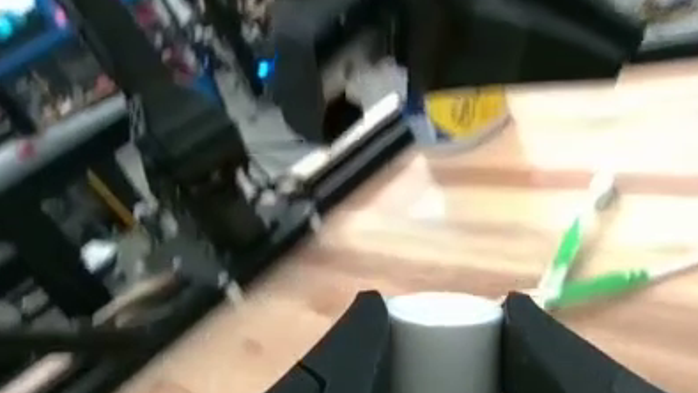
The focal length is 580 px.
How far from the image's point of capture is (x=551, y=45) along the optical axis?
0.679 ft

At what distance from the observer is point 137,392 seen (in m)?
0.47

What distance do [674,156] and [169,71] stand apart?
41.6cm

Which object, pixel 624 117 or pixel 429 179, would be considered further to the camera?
pixel 429 179

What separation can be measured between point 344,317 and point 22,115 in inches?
56.37

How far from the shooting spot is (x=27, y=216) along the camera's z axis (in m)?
0.88

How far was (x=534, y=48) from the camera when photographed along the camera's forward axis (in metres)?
0.21

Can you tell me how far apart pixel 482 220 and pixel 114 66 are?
33.0 centimetres

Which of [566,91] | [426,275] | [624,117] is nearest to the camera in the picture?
[426,275]

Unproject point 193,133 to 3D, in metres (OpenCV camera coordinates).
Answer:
(-0.132, -0.053, 0.505)

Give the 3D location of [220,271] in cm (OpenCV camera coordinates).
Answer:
(-11.8, 7.0, 53.9)

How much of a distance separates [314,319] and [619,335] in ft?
0.75

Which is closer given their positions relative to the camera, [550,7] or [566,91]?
[550,7]

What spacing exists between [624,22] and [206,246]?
460mm

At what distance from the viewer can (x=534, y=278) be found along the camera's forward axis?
1.190 feet

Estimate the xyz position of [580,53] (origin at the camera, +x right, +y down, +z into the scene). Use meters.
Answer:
(0.084, -0.052, 0.205)

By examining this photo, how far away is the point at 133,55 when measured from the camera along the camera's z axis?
50.1cm

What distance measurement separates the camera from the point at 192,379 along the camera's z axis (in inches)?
17.75

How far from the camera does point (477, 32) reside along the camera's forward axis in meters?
0.21

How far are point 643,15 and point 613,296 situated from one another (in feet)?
11.69

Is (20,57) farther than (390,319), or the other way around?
(20,57)

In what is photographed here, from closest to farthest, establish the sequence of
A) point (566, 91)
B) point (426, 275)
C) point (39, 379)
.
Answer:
point (426, 275) < point (39, 379) < point (566, 91)

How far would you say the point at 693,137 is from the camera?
0.42 metres
